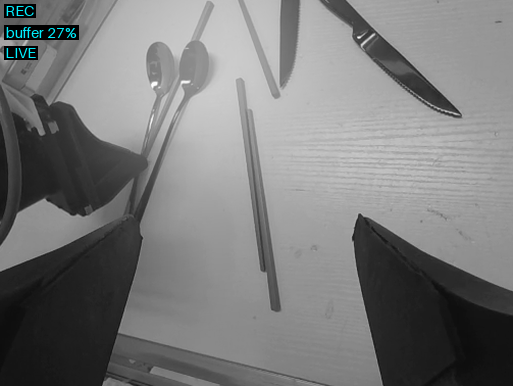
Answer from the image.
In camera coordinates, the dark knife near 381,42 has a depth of 336 mm.
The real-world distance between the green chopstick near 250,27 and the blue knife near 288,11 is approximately 43 mm.
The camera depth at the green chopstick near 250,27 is 399 mm.
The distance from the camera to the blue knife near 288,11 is 380 mm.
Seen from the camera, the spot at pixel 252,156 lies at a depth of 376 mm.
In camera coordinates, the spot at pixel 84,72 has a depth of 498 mm.
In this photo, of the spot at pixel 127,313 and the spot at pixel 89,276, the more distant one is the spot at pixel 127,313.
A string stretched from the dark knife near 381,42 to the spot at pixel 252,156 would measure 151 mm.
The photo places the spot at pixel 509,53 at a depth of 297 mm.
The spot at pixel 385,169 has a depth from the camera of 324 mm.
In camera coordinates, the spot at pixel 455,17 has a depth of 317 mm.
